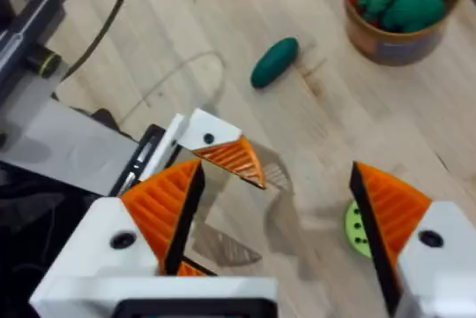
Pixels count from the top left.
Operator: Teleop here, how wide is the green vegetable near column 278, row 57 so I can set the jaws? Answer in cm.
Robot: 3.8 cm
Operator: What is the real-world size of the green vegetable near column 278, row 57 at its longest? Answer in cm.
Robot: 9.0 cm
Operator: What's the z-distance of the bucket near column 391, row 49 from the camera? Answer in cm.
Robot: 41.2 cm
